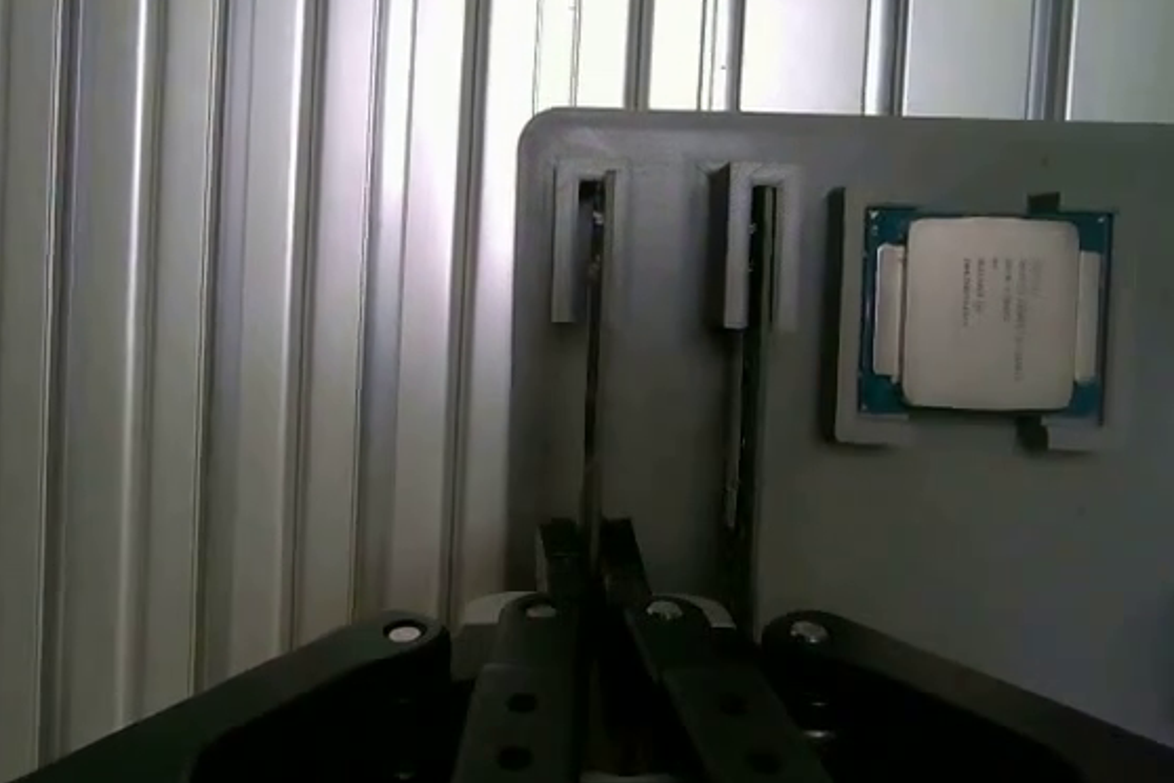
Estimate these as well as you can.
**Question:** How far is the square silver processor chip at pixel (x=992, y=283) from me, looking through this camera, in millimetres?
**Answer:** 178 millimetres

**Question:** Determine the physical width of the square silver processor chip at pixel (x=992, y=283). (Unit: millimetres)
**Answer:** 37 millimetres

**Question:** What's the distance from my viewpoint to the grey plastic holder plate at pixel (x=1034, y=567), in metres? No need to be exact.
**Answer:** 0.19 metres

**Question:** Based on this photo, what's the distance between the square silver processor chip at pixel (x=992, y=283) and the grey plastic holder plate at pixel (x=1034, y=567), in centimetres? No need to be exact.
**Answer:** 7 centimetres

